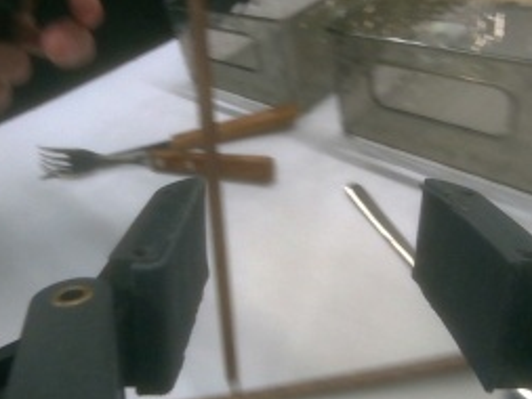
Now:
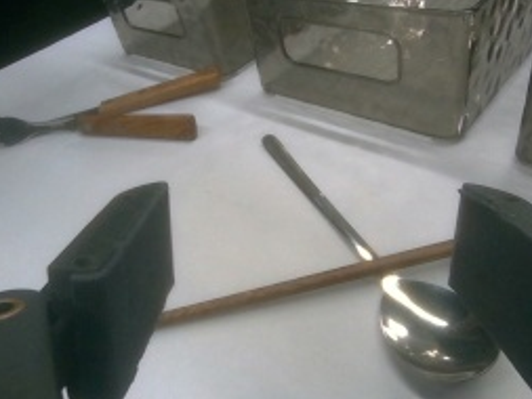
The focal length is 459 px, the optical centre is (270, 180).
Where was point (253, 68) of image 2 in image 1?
[331, 106]
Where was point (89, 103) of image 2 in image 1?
[158, 136]
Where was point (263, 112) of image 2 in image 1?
[346, 156]
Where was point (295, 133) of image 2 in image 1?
[383, 182]
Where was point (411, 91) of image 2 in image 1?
[519, 147]
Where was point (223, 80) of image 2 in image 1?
[298, 117]
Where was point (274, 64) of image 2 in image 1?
[359, 106]
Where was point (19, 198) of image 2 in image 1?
[93, 237]
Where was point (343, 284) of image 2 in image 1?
[455, 369]
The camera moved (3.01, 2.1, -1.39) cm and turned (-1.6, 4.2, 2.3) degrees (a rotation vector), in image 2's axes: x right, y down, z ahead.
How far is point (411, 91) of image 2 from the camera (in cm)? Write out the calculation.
Same point in image 1: (519, 147)
Lens distortion: small
With the camera's turn undone = (519, 147) rotated by (1.6, -4.2, -2.3) degrees = (476, 127)
Disparity in x = 476 − 411 = 65 px
Pixels from centre = 476 − 270 = 206 px
Depth = (focal length × move right − pixels from centre × move ahead) ÷ disparity = (459 × 3.01 − 206 × (-1.39)) ÷ 65 = (1381.59 − (-286.34)) ÷ 65 = 1667.93 ÷ 65 = 25.7 cm
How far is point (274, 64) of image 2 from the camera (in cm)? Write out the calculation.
Same point in image 1: (359, 106)
Lens distortion: small
With the camera's turn undone = (359, 106) rotated by (1.6, -4.2, -2.3) degrees = (322, 91)
Disparity in x = 322 − 274 = 48 px
Pixels from centre = 322 − 270 = 52 px
Depth = (focal length × move right − pixels from centre × move ahead) ÷ disparity = (459 × 3.01 − 52 × (-1.39)) ÷ 48 = (1381.59 − (-72.28)) ÷ 48 = 1453.87 ÷ 48 = 30.3 cm
